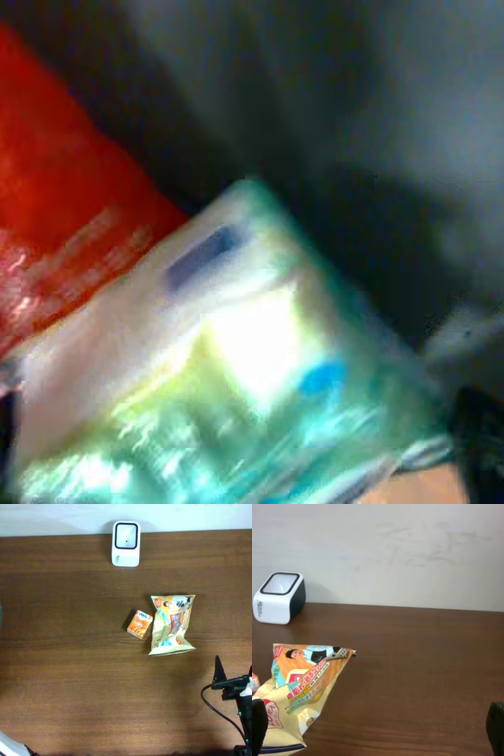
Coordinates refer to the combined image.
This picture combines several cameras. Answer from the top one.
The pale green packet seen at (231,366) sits 2.9 centimeters from the gripper's fingertips.
